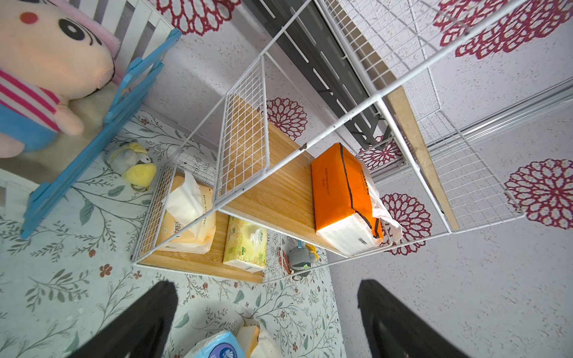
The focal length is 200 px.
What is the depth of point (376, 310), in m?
0.083
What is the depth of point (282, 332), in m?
0.503
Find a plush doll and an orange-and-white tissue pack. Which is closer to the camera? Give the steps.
Plush doll: pixel (56, 61), depth ~ 22.3 cm
Orange-and-white tissue pack: pixel (351, 211), depth ~ 27.4 cm
Comparison: 22.3 < 27.4
Closer to the camera: plush doll
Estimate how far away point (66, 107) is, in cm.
25.1
